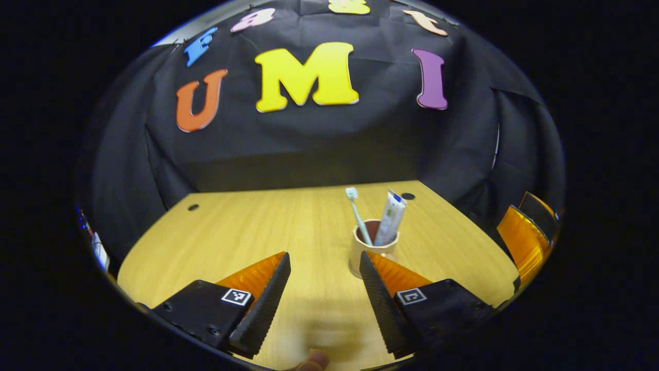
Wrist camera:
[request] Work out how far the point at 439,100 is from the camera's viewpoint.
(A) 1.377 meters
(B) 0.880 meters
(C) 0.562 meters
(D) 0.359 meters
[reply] (D) 0.359 meters
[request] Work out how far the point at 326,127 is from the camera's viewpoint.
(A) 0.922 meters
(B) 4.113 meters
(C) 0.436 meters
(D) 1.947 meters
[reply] (C) 0.436 meters
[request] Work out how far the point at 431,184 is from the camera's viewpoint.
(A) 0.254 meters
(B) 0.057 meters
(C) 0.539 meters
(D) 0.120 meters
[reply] (C) 0.539 meters
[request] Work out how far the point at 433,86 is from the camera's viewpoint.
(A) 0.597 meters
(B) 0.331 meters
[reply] (B) 0.331 meters
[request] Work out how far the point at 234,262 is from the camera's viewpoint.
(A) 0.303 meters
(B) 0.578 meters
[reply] (A) 0.303 meters
